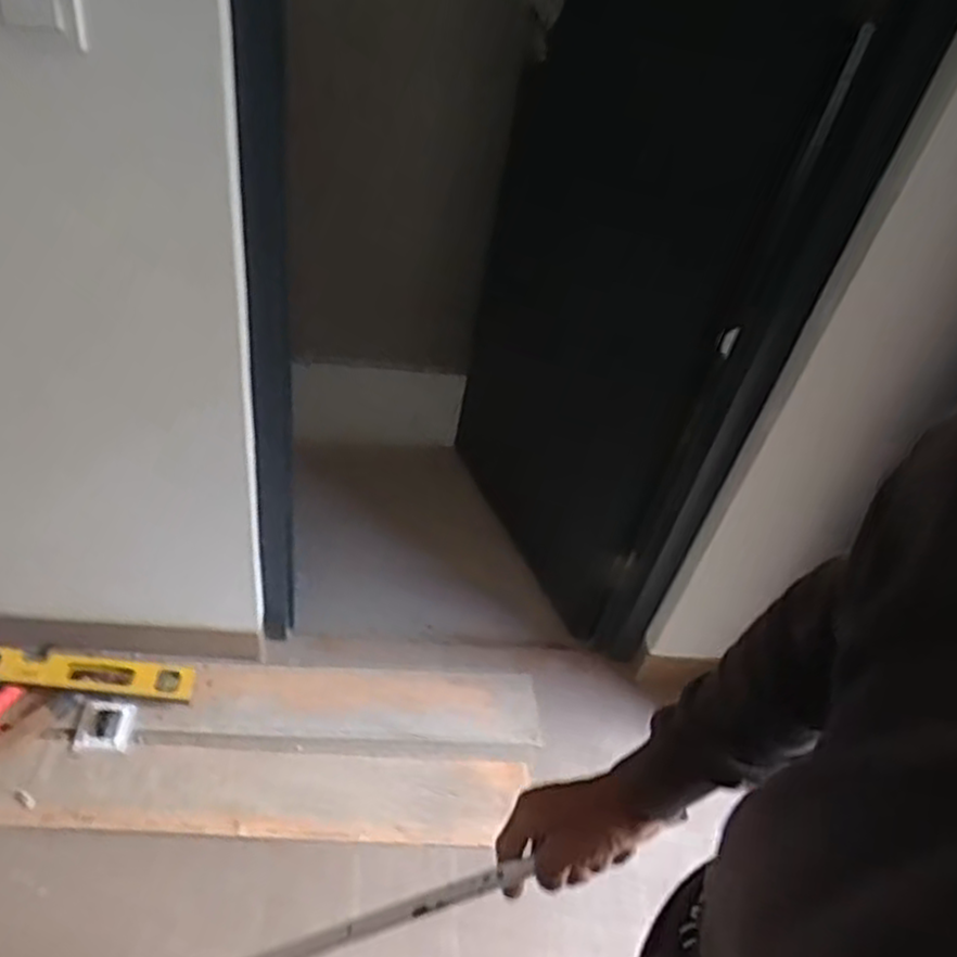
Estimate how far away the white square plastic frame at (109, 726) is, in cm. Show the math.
Edges: (75, 725), (135, 725)
True size ≈ 10.4 cm
Size in the image = 135 − 75 = 60 px
Focal length ≈ 800 px
Distance from the camera = focal length × true size ÷ size in the image = 800 × 10.4 ÷ 60 = 138.7 cm
